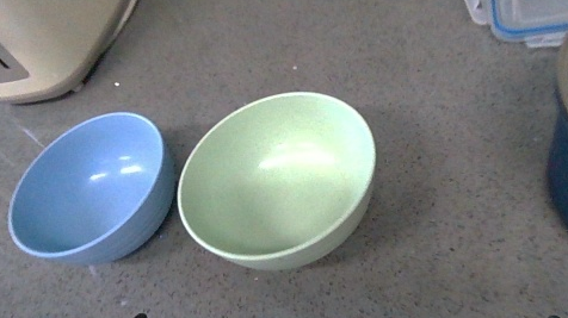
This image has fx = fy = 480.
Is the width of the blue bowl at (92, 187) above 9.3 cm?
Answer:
Yes.
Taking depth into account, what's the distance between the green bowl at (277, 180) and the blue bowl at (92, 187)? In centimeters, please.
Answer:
16.6
